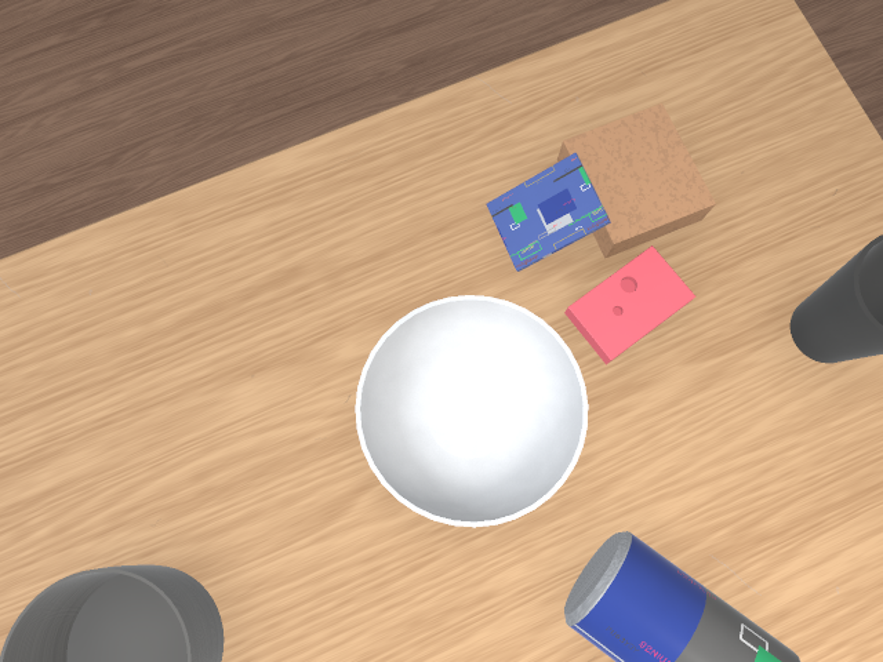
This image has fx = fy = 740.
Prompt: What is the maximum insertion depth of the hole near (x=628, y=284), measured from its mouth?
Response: roughly 0.006 m

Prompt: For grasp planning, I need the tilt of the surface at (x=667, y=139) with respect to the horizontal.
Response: roughly 0°

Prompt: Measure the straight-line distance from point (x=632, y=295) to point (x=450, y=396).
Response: roughly 0.141 m

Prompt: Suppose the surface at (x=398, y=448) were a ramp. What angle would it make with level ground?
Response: roughly 47°

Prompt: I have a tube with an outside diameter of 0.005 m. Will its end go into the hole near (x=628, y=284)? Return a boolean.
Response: true

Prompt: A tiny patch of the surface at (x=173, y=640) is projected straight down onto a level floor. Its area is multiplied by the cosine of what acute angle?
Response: roughly 0°

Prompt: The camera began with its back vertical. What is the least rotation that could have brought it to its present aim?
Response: roughly 76°

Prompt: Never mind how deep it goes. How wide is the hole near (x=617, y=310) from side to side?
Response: roughly 0.007 m

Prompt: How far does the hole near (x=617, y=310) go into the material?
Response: roughly 0.005 m

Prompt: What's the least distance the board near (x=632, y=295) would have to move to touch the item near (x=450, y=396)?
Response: roughly 0.036 m

